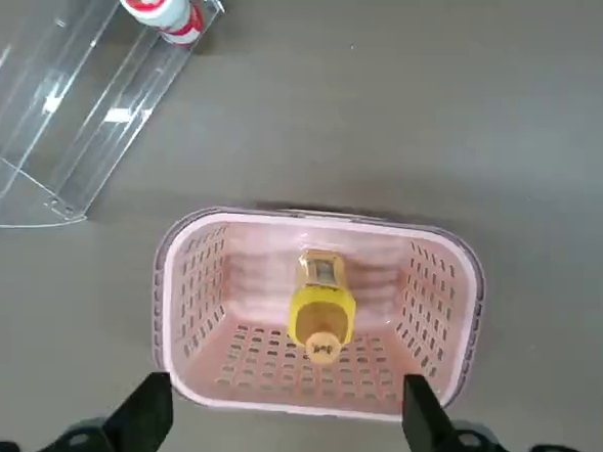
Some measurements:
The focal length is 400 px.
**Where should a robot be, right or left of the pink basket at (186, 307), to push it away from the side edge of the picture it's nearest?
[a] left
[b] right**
a

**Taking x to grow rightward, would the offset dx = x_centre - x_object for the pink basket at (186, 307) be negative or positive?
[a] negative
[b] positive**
b

